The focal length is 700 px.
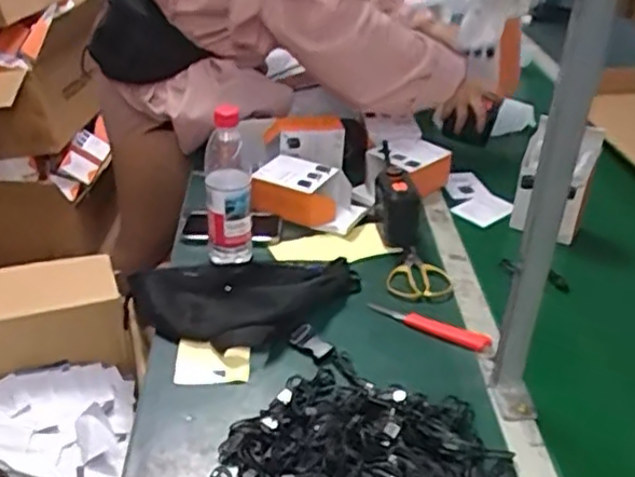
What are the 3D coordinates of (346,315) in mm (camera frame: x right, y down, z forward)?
(38, 102, 920)

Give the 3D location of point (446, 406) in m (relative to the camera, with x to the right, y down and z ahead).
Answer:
(0.139, 0.180, 0.751)

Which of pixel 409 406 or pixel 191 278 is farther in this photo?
pixel 191 278

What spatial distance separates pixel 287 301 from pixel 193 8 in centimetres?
59.4

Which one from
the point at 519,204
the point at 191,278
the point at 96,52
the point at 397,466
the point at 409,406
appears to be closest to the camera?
the point at 397,466

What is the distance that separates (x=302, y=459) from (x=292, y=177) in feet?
1.70

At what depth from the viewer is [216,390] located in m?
0.80

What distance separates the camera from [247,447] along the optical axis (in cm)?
68.5

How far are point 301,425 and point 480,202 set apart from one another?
63.8cm

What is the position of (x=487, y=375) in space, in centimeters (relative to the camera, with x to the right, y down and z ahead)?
(20.0, 16.0, 81.9)

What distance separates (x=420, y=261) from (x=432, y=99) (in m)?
0.37

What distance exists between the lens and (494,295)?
40.91 inches

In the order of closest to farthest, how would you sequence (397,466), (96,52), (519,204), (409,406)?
(397,466)
(409,406)
(519,204)
(96,52)

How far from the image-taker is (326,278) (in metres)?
0.91

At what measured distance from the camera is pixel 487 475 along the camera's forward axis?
0.68m

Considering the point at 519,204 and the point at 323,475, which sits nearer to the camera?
the point at 323,475

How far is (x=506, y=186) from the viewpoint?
1187 millimetres

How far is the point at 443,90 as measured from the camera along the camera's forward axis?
3.896 feet

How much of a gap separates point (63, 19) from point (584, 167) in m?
1.65

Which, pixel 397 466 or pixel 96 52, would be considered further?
pixel 96 52

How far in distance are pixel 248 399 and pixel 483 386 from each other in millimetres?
269

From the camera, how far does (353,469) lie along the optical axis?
2.030 feet

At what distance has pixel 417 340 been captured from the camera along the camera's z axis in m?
0.87
